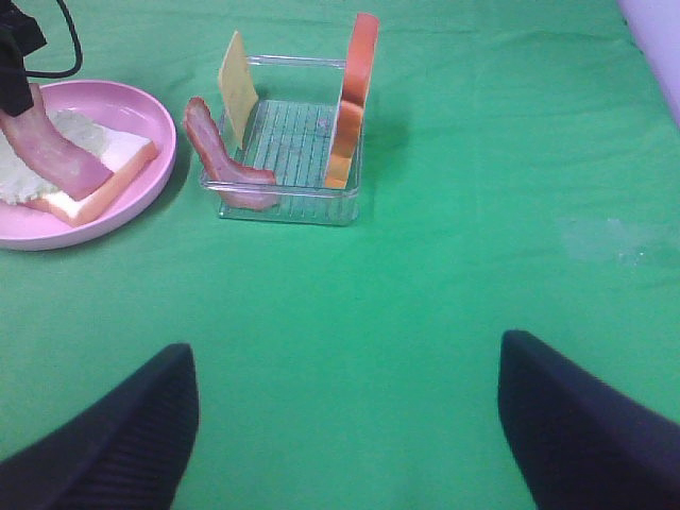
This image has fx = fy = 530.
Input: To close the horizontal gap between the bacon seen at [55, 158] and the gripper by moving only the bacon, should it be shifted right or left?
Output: right
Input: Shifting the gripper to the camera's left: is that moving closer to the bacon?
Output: yes
